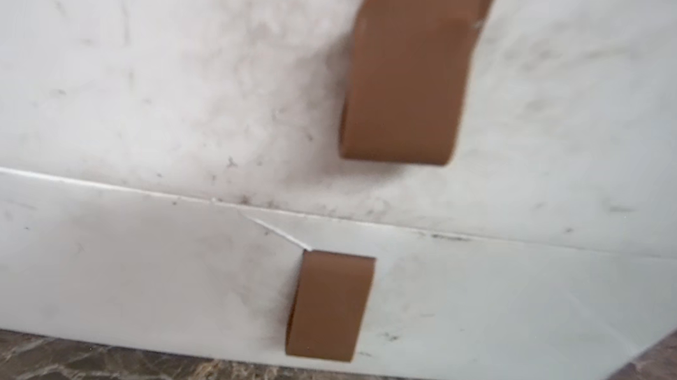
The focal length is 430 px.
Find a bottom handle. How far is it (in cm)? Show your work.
Location: (331, 307)
Endpoints: (293, 298), (363, 313)
Size in the image = sqrt((363 - 293)**2 + (313 - 298)**2) = 72 px
True size ~ 2.1 cm
Distance = focal length * true size / size in the image = 430 * 2.1 / 72 = 12.5 cm
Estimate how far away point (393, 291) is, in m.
0.123
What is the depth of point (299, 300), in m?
0.121
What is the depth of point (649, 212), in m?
0.103
